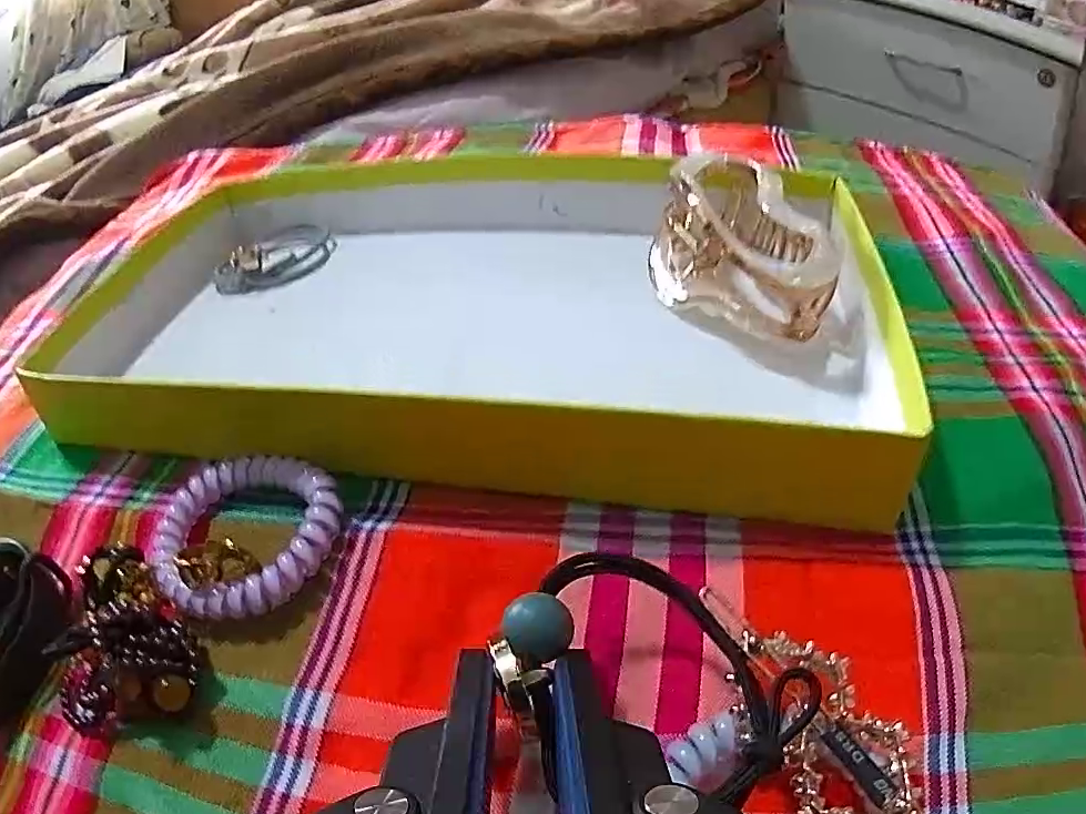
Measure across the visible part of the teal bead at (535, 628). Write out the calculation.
Physical span ≈ 1.2 cm
Opposite edges: (514, 650), (561, 603)
Apparent span = √((561 - 514)² + (650 - 603)²) = 66 px
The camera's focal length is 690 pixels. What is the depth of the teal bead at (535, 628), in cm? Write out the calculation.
Depth = focal length × physical span / apparent span = 690 × 1.2 / 66 = 12.5 cm
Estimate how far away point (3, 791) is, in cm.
12.4
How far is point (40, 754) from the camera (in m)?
0.13
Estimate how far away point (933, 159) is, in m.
0.31
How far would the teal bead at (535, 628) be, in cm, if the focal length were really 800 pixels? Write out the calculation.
Depth = focal length × physical span / apparent span = 800 × 1.2 / 66 = 14.5 cm
